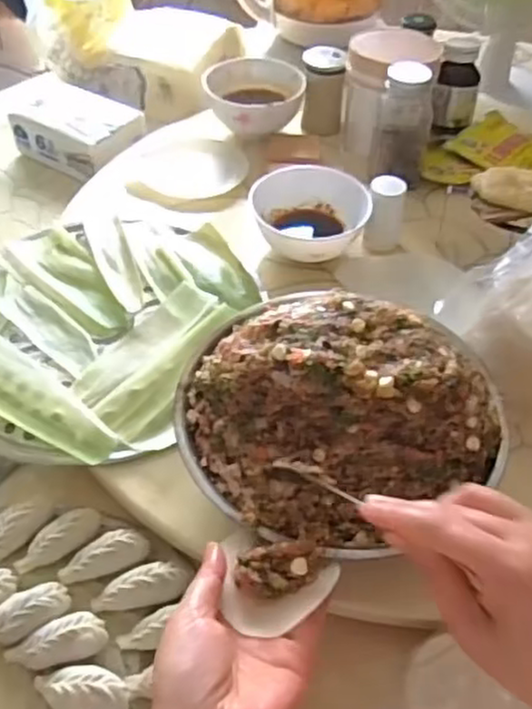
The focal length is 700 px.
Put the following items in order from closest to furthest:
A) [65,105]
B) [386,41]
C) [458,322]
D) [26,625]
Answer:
[26,625]
[458,322]
[386,41]
[65,105]

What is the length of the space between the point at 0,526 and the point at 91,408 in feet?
0.348

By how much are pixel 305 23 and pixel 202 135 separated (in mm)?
267

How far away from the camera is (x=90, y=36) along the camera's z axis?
2.876 ft

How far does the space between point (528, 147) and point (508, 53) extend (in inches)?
7.88

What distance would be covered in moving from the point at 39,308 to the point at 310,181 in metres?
0.276

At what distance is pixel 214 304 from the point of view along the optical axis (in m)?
0.600

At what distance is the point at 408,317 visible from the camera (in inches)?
18.25

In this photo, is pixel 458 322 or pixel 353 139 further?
pixel 353 139

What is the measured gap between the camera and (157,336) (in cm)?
60.5

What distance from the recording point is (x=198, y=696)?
31.6 cm

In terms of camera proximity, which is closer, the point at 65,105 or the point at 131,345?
the point at 131,345

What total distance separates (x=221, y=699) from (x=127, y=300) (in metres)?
0.369

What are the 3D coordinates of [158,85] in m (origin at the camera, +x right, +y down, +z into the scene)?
(-0.127, -0.317, 0.860)

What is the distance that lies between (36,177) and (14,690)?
0.571 m

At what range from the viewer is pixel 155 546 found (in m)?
0.504

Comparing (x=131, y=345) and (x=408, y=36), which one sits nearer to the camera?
(x=131, y=345)

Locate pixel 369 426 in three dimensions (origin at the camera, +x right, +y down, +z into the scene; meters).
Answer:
(0.066, 0.047, 0.447)

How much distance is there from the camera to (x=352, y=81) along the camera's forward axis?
2.439 ft

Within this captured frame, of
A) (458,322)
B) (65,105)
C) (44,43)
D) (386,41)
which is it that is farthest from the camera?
(44,43)

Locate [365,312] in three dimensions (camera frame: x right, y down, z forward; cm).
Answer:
(6.6, -2.7, 46.7)

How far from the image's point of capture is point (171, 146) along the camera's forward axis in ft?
2.600

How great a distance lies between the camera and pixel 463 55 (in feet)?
2.504
